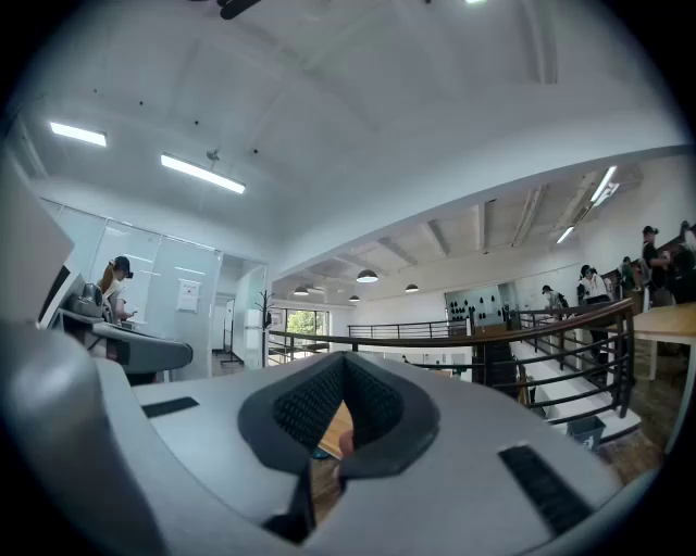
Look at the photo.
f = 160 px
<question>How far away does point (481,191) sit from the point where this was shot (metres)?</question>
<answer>1.16</answer>
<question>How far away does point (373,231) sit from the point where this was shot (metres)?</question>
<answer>1.93</answer>
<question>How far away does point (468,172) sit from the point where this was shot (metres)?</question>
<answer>1.24</answer>
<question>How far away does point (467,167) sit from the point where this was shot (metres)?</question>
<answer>1.25</answer>
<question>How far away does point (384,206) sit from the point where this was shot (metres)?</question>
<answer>1.87</answer>
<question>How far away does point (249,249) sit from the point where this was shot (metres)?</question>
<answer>3.23</answer>
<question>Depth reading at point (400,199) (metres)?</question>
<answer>1.73</answer>
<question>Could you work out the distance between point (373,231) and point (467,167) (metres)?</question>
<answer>1.24</answer>
